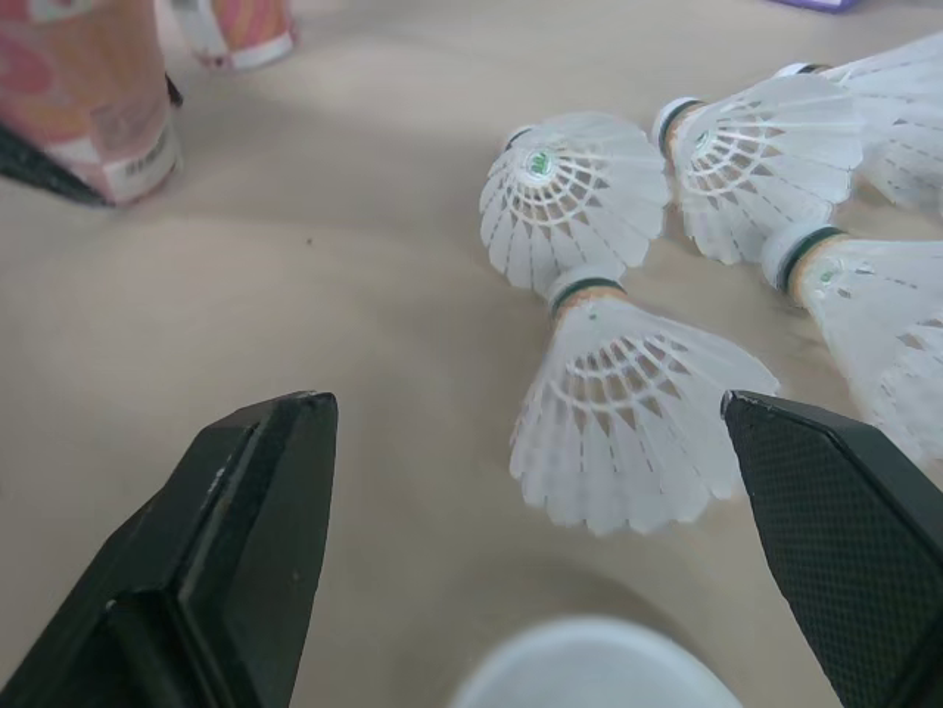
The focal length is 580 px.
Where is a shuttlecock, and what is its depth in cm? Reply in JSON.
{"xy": [621, 443], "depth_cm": 14.9}
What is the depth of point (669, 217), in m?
0.22
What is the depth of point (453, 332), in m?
0.19
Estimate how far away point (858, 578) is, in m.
0.07
